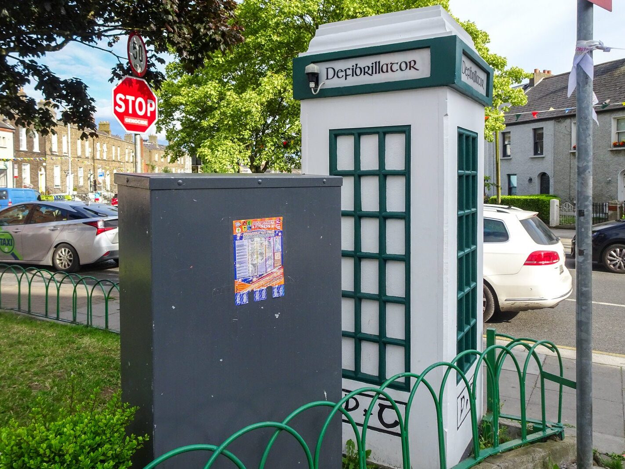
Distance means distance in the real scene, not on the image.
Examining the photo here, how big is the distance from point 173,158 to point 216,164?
16.6 feet

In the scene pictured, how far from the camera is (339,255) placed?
2725 millimetres

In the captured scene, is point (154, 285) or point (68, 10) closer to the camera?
point (154, 285)

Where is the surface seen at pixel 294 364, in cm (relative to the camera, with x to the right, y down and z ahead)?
(-8, 59, 249)

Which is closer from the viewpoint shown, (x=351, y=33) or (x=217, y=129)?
(x=351, y=33)

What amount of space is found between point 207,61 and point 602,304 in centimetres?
893

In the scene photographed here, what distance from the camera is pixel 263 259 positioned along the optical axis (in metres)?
2.34

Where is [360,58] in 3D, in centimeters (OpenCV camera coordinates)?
(31, -116, 362)

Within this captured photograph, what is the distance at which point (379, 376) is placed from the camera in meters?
3.72

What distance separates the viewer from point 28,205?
1252cm

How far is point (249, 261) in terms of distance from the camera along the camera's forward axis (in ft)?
7.50

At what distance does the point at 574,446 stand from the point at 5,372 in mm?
4945

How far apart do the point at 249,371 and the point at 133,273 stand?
63 cm

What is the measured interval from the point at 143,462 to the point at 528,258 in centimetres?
701

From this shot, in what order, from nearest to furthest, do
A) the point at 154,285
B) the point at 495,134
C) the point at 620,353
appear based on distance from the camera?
the point at 154,285
the point at 620,353
the point at 495,134

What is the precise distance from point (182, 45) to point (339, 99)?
502cm

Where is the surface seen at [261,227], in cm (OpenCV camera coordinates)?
(-22, -3, 234)

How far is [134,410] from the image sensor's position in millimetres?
2062

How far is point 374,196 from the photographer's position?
3.65 meters

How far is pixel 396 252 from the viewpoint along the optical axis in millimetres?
3611

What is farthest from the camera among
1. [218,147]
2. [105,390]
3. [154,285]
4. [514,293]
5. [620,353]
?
[218,147]

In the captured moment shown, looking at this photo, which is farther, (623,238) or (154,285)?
(623,238)

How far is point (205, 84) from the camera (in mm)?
22578
